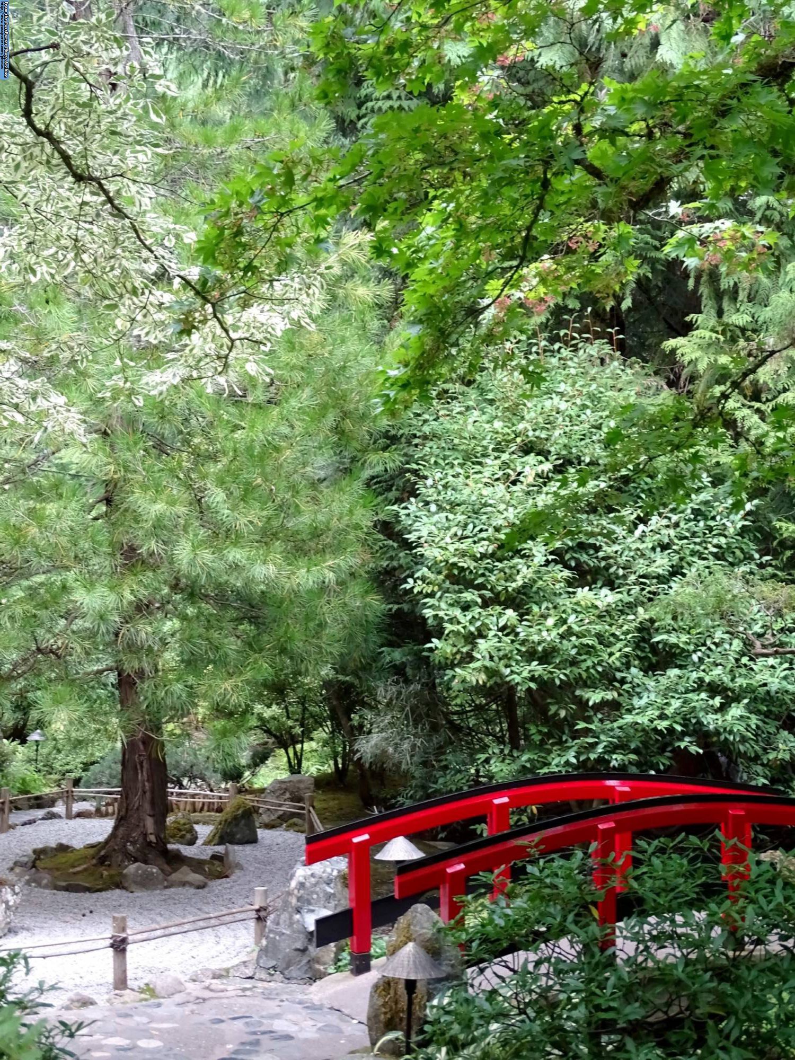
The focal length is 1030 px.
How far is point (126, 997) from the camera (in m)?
6.008
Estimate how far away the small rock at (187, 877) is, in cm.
901.6
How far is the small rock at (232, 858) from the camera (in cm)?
987.5
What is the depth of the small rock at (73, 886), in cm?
884.4
